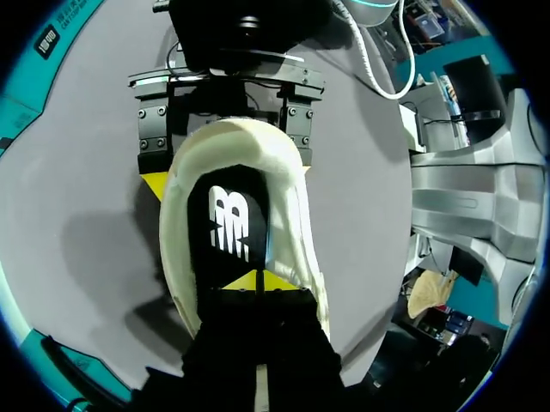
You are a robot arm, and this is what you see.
Measured from the camera, the black insole at [233, 223] is 13.1cm away.
The distance separating the black insole at [233, 223] and point [402, 203] is roughly 29.4cm.
Compared with point [153, 273], point [399, 112] is farther from the lens by 10.0cm.
